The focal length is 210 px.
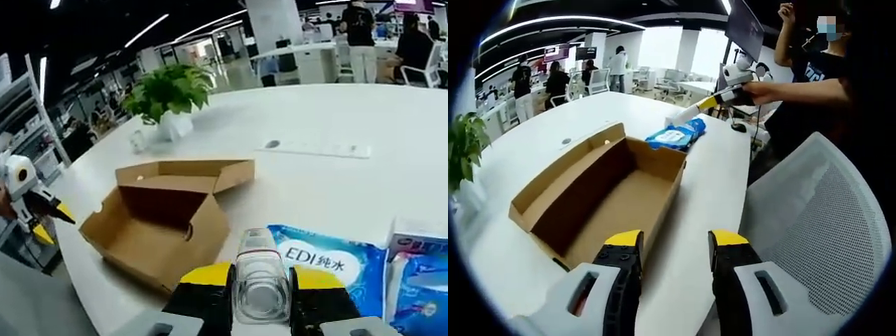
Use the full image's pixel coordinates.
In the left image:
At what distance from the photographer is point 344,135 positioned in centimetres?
47.8

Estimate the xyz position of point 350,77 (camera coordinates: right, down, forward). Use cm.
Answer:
(171.8, -129.5, 238.8)

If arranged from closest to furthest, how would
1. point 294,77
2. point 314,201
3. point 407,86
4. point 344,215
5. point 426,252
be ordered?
point 426,252
point 344,215
point 314,201
point 407,86
point 294,77

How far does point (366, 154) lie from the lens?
38.9cm

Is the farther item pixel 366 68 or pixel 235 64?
pixel 235 64

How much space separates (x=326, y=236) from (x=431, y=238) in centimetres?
14.0

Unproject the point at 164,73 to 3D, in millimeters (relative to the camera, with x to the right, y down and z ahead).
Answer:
(-230, -340, 711)

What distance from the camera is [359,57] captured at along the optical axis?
6.507 feet

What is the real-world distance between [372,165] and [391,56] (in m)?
2.702

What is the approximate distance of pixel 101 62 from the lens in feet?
15.384

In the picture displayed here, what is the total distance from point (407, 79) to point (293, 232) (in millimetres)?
2471

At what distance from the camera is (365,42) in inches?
71.53

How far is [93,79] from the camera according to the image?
4.687m

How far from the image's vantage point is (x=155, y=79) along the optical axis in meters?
0.690

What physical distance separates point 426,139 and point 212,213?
0.522 m

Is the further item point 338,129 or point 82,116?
point 82,116

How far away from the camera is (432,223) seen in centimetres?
15.5
